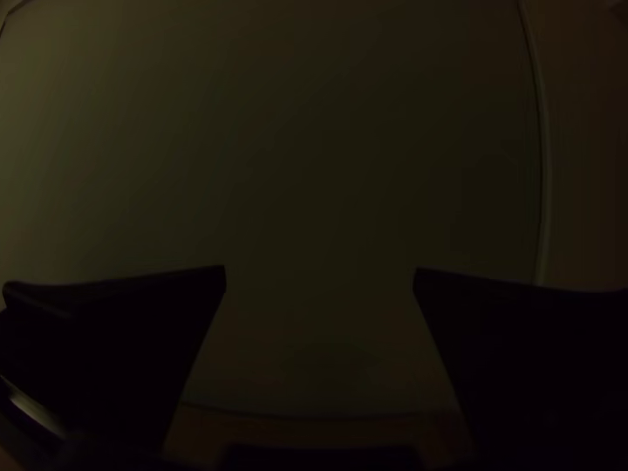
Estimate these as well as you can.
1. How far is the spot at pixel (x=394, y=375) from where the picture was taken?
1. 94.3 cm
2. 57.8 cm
2.
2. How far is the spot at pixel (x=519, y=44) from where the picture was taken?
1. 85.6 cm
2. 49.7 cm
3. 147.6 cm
2.
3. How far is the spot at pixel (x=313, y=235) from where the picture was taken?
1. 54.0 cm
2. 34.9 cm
1.
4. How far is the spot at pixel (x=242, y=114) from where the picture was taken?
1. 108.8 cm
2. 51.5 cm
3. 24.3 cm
2.
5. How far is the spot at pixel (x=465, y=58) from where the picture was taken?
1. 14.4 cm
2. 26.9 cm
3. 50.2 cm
3.
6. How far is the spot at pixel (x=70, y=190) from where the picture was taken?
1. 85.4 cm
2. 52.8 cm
2.
